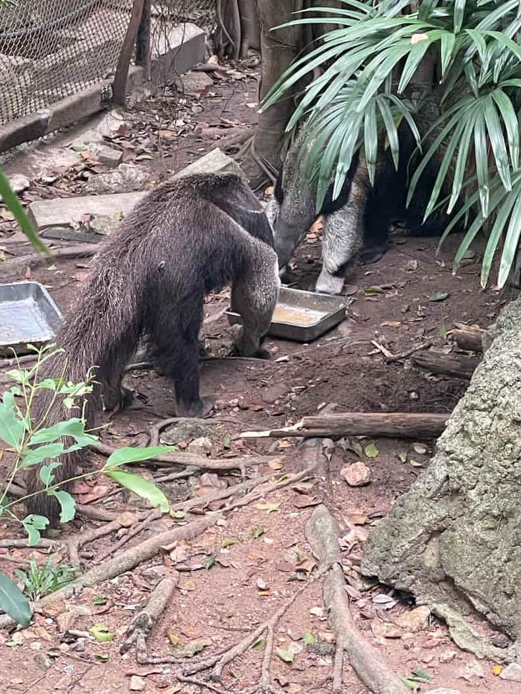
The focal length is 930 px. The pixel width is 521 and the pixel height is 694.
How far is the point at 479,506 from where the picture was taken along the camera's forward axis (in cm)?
313

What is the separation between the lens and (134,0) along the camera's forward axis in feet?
30.1

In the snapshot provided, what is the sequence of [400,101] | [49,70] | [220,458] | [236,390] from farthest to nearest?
[49,70] > [236,390] > [220,458] > [400,101]

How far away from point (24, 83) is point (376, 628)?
6827mm

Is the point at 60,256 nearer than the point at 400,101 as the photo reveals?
No

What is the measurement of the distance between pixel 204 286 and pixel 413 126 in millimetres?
1645

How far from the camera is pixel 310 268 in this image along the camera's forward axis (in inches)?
285

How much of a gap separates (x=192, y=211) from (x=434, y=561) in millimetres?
2346

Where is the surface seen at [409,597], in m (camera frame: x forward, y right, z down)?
(3.30, 0.53, 0.89)

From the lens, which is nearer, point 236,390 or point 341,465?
point 341,465

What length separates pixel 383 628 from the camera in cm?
313

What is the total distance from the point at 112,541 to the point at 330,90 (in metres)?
2.05

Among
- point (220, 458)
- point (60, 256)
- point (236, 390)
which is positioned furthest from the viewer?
point (60, 256)

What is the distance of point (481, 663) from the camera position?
2929mm

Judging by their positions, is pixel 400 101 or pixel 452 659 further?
pixel 400 101

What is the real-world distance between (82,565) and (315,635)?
3.36 feet

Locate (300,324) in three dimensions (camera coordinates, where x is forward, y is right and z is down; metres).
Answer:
(6.13, 0.26, -0.15)

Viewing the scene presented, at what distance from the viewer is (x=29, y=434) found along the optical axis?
7.06 feet

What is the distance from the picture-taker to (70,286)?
6695 millimetres

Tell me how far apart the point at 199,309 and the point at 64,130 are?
16.2ft

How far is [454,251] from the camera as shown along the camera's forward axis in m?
7.19

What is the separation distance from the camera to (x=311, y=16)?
23.8ft

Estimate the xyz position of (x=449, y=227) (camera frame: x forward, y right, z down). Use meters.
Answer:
(3.64, 0.74, -0.47)
